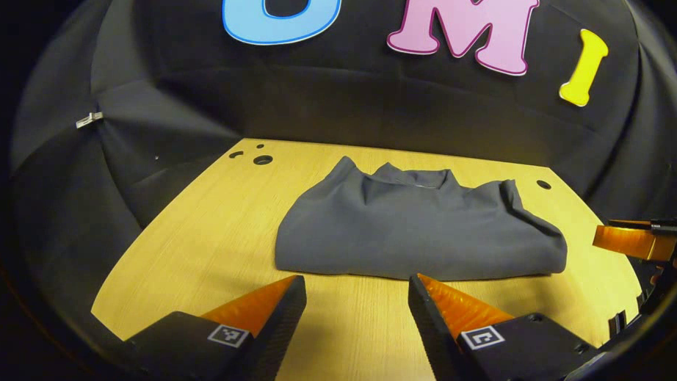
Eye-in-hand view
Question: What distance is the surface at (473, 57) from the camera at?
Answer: 360 mm

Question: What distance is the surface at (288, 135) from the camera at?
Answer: 623 mm

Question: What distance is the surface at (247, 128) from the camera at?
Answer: 613 mm

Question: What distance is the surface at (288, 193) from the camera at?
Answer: 494 mm

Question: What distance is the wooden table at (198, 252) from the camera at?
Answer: 345 mm

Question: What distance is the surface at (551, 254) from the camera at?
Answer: 267 mm

